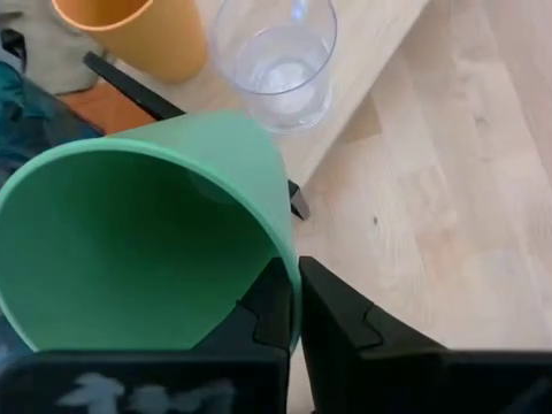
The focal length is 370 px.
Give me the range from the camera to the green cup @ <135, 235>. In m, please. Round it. 0.16 meters
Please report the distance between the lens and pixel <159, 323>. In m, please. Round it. 0.14 meters
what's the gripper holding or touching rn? It's gripping a cup by the rim.
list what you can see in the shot A green cup, an orange cup, a clear cup, some dark and grey items at the left, a wooden surface and black gripper fingers.
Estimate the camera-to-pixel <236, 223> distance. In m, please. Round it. 0.19 meters
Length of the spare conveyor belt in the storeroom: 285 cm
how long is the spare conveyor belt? The spare conveyor belt is 285 cm long.
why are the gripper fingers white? They aren't, they're black.
